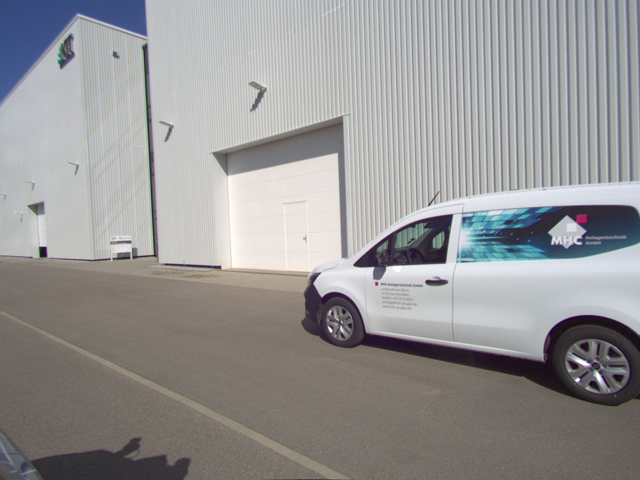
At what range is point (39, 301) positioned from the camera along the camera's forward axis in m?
10.5

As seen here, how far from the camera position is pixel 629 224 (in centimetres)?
323

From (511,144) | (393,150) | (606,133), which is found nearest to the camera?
(606,133)

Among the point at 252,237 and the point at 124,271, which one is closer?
the point at 252,237

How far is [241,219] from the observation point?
1510 cm

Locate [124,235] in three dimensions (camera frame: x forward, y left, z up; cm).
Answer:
(2532, 1251, 26)

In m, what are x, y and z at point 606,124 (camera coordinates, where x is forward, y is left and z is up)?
(7.11, -5.03, 1.97)

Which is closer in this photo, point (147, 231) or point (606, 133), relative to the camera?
point (606, 133)

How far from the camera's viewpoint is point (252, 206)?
14613mm

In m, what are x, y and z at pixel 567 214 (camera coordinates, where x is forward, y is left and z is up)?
(3.57, -2.19, 0.22)

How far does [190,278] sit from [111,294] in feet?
9.79

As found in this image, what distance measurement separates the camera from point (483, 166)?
8509 millimetres

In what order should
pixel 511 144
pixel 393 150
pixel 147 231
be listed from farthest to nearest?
pixel 147 231 > pixel 393 150 > pixel 511 144

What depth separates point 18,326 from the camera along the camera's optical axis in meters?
7.45

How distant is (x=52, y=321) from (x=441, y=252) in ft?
25.1

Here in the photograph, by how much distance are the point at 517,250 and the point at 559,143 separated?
5039 mm

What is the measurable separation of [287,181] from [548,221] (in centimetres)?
1038

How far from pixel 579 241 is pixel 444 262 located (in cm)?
118

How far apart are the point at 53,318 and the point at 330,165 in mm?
7981

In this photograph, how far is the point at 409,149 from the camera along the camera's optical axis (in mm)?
9622

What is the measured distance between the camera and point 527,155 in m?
7.94

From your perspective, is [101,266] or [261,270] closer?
[261,270]

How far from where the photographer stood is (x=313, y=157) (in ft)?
41.1
